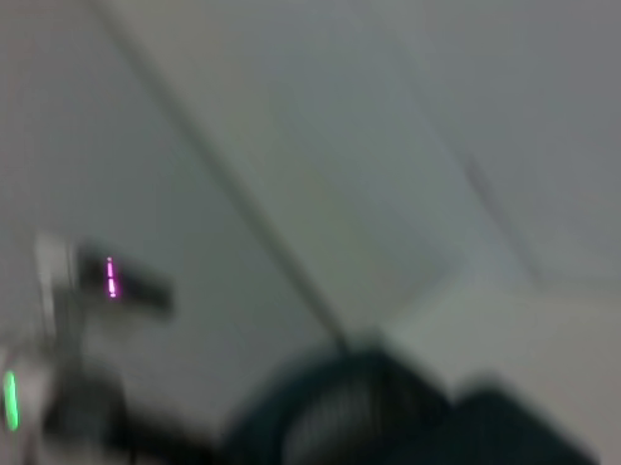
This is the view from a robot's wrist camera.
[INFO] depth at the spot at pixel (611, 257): 25.5 inches
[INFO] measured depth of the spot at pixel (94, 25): 55.3 inches
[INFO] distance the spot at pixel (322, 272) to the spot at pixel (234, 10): 23.4 inches
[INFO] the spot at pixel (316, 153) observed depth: 39.5 inches
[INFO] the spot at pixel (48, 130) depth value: 55.2 inches
